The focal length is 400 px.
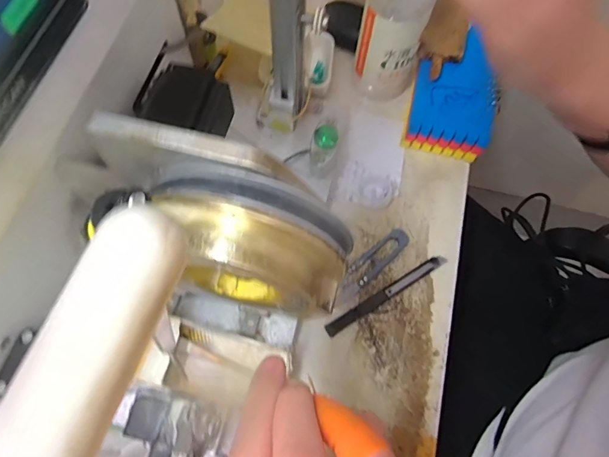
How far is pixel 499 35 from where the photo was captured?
25.2 centimetres

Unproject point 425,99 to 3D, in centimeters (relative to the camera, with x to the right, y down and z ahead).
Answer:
(12.3, -13.1, 40.9)

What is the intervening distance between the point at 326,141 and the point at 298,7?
0.383 feet

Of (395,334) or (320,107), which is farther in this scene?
(320,107)

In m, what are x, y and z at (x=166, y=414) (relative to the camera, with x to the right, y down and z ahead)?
(-0.073, 0.099, 0.210)

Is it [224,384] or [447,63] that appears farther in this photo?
[447,63]

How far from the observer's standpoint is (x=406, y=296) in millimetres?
367

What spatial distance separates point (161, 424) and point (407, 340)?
0.22 metres

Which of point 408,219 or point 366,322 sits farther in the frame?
point 408,219

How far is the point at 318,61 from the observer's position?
1.492 feet

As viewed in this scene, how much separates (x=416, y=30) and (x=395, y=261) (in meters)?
0.21

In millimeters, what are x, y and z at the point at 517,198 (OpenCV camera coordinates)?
(521, -73, 986)

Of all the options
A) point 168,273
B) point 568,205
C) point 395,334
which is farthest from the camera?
point 568,205

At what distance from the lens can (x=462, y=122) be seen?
0.39 m

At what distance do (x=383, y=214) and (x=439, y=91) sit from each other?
0.459 ft

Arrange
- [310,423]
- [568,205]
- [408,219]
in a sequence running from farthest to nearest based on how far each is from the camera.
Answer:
[568,205] > [408,219] > [310,423]

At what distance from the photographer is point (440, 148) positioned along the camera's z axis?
41.7 cm

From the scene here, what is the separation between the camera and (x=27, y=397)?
0.09 metres

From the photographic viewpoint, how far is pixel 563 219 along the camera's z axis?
3.231 feet

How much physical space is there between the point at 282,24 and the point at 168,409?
271 millimetres

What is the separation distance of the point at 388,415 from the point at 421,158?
252 millimetres

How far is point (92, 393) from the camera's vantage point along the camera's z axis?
8.9 centimetres

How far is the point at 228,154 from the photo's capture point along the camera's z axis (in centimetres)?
18.1
